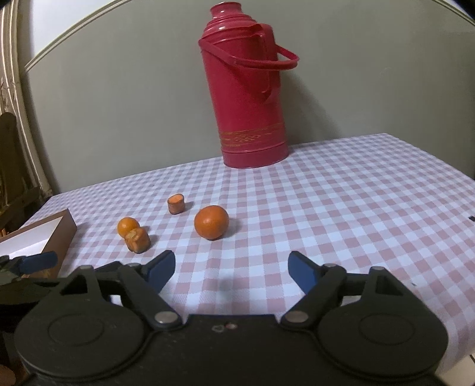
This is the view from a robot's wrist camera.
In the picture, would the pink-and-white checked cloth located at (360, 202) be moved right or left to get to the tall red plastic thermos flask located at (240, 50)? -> left
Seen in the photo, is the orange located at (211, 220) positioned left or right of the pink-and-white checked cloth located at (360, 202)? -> left
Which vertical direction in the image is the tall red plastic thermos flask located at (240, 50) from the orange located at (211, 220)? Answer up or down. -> up
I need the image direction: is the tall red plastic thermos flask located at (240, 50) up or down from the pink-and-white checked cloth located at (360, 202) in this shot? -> up
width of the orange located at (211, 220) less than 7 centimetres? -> yes
